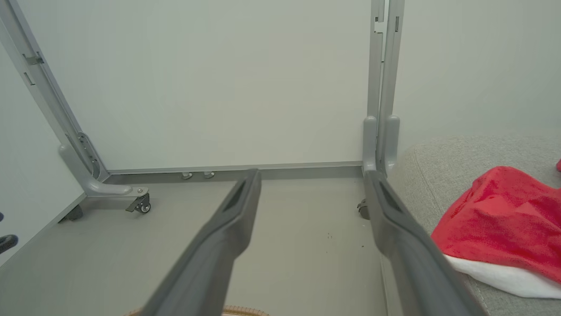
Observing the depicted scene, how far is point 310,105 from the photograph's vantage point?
766 mm

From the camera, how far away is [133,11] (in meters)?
0.692

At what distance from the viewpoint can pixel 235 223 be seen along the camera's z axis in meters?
0.084

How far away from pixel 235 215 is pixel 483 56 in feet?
2.659

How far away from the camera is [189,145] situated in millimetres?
895

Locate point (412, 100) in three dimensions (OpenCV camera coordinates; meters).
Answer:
(0.375, -0.164, 0.707)

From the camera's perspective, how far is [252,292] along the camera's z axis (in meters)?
0.595

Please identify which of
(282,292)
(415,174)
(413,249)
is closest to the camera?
(413,249)

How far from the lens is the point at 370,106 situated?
2.434ft

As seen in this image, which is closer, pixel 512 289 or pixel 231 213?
pixel 231 213

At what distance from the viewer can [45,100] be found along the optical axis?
773mm

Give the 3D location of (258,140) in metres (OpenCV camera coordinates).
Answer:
(-0.070, -0.058, 0.850)

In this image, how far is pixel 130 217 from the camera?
0.882 meters

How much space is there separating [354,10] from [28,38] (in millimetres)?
899

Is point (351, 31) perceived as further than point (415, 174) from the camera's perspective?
Yes

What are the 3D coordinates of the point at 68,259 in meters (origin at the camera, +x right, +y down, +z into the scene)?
(-0.600, 0.289, 0.764)

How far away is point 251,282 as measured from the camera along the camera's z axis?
0.615 m

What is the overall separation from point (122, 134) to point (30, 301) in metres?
0.508

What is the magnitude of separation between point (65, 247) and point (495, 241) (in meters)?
1.045

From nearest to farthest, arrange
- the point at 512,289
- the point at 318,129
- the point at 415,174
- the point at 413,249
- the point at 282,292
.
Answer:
the point at 413,249, the point at 512,289, the point at 415,174, the point at 282,292, the point at 318,129

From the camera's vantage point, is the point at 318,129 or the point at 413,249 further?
the point at 318,129

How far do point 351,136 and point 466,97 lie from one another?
334 millimetres

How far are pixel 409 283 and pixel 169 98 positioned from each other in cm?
86.3
